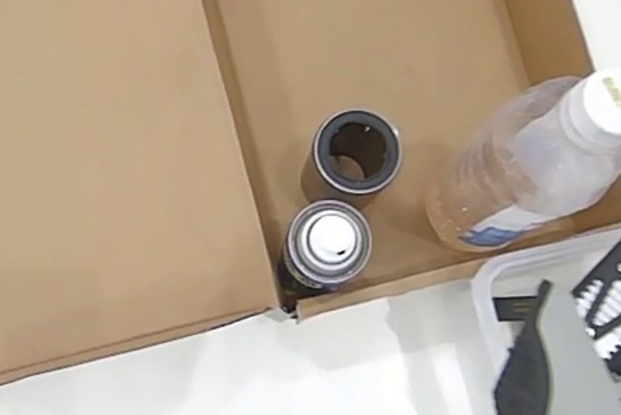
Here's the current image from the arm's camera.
Q: If the image is cropped to the columns between its left edge and the plastic bottle near column 556, row 147's center, is the small can near column 324, row 250's center inside the crop?
A: yes
Q: If the arm is centered on the small can near column 324, row 250 and needs to be centered on the plastic bottle near column 556, row 147, does it move right or left in the camera view?
A: right
